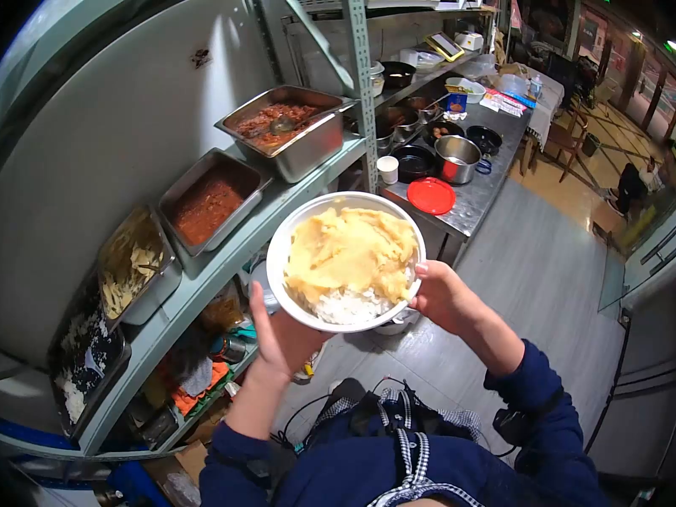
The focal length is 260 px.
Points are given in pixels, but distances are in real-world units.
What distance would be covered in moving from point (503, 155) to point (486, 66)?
2.392 ft

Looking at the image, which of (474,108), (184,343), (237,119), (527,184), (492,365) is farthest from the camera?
(527,184)

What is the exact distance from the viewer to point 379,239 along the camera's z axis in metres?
0.274

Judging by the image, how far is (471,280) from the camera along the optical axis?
61.89 inches

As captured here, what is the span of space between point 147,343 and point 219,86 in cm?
75.4

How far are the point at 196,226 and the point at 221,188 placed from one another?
4.98 inches

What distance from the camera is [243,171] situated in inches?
26.79

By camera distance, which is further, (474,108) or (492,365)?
(474,108)

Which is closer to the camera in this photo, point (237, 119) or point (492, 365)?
point (492, 365)

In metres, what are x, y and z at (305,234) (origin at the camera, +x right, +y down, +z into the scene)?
(-0.039, -0.023, 0.310)

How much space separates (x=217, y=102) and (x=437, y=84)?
111.3 cm

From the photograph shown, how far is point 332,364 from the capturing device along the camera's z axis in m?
1.433

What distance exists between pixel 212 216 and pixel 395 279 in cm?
53.6

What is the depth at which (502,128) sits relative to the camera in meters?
1.072

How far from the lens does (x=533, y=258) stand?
140.0 cm

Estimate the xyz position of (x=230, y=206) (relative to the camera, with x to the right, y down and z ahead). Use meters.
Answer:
(-0.276, -0.121, 0.617)

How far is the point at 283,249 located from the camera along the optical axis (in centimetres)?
29.7

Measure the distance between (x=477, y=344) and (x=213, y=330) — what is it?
87.6 centimetres

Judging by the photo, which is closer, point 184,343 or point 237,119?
point 237,119

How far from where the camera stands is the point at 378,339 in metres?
1.409

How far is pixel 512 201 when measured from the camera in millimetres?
1708

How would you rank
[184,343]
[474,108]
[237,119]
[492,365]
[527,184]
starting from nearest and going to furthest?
1. [492,365]
2. [237,119]
3. [184,343]
4. [474,108]
5. [527,184]

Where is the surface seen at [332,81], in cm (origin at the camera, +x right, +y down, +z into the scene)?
(-2.0, -55.6, 70.8)
